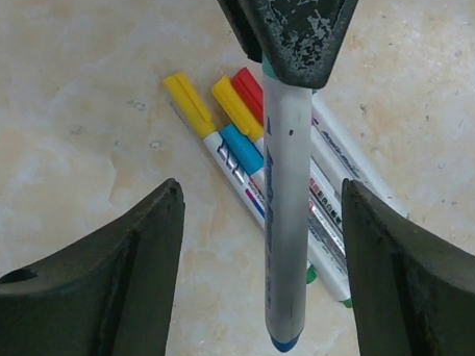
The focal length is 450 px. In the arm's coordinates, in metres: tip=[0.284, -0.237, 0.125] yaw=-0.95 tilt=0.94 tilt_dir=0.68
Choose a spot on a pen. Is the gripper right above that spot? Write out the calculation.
Pen: at (286, 98)
Going straight down, the gripper lands at: (262, 192)
Offset right in the picture: about 0.009 m
Offset up in the picture: about 0.025 m
Picture right, in the arm's axes = (cos(yaw), sin(yaw)) = (cos(-0.95), sin(-0.95)) = (0.582, -0.813)
Picture up, in the arm's axes = (-sin(yaw), cos(yaw)) = (0.813, 0.582)
Move = offset right * picture right + offset up * picture up = 0.009 * (0.582, -0.813) + 0.025 * (0.813, 0.582) = (0.026, 0.007) m
Target = tip + move = (0.284, -0.237) + (0.026, 0.007) = (0.310, -0.230) m
Distance to move = sqrt(0.026^2 + 0.007^2) = 0.027 m
Lined up (within 0.02 m)? 0.027 >= 0.02, so no
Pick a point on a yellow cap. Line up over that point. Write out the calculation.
Yellow cap: at (176, 82)
Going straight down, the gripper lands at: (262, 192)
Offset right in the picture: about -0.056 m
Offset up in the picture: about 0.055 m
Picture right, in the arm's axes = (cos(yaw), sin(yaw)) = (cos(-0.95), sin(-0.95)) = (0.582, -0.813)
Picture up, in the arm's axes = (-sin(yaw), cos(yaw)) = (0.813, 0.582)
Move = offset right * picture right + offset up * picture up = -0.056 * (0.582, -0.813) + 0.055 * (0.813, 0.582) = (0.012, 0.078) m
Target = tip + move = (0.284, -0.237) + (0.012, 0.078) = (0.296, -0.159) m
Distance to move = sqrt(0.012^2 + 0.078^2) = 0.079 m
Lined up before the move (within 0.02 m)? 0.079 >= 0.02, so no
